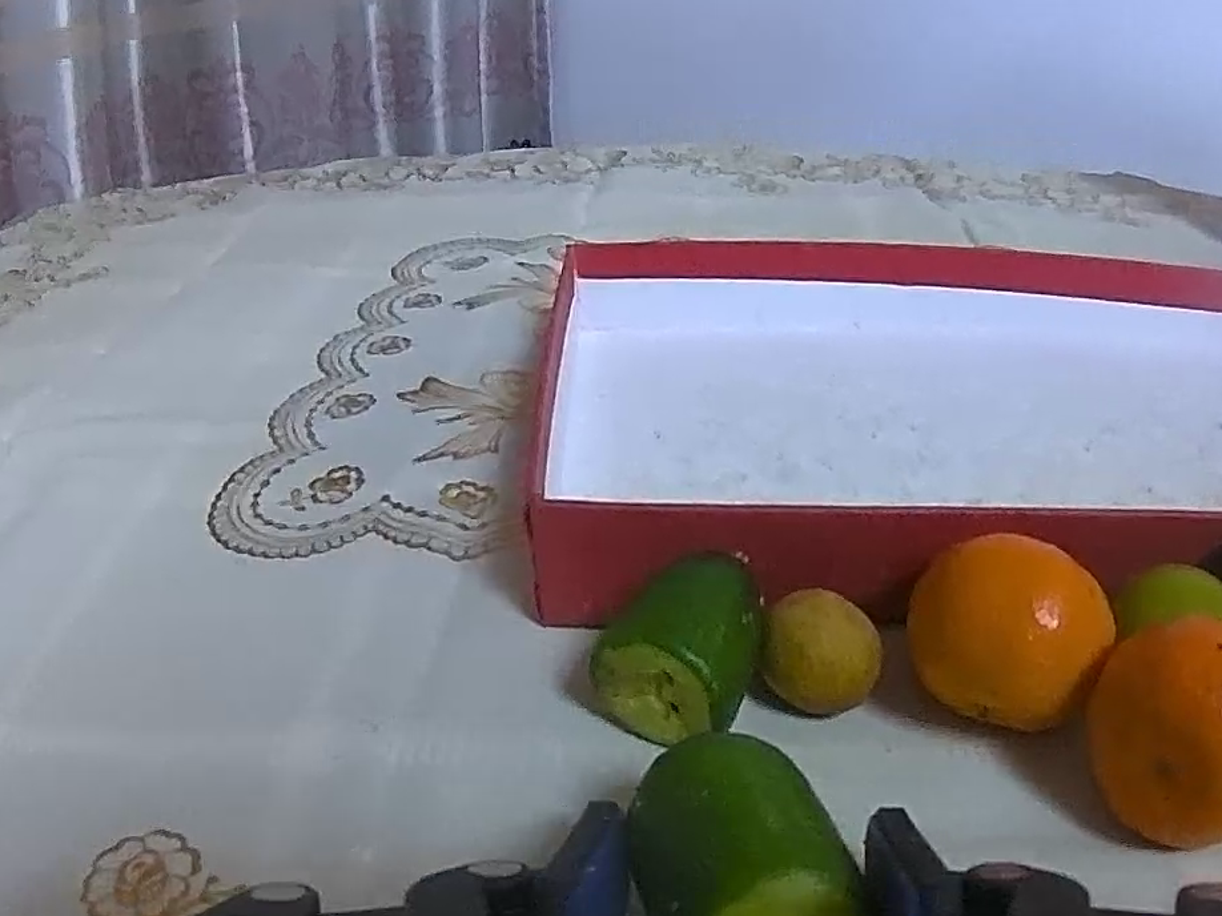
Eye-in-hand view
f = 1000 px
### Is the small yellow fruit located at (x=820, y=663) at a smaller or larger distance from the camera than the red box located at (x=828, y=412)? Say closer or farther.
closer

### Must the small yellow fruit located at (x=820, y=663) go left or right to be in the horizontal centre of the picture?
left

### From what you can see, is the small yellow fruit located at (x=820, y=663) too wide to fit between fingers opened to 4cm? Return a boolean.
false

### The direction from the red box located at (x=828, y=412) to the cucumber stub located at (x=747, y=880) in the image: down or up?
down

